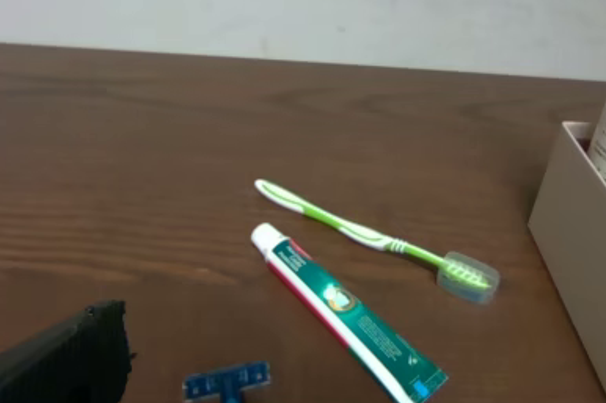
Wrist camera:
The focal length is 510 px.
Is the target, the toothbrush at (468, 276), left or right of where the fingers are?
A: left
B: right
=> B
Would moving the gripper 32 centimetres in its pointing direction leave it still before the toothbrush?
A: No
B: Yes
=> A
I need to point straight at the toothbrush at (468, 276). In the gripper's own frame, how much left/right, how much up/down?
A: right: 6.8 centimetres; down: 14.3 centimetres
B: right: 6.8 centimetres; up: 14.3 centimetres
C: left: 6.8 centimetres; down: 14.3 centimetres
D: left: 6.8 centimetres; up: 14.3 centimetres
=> A
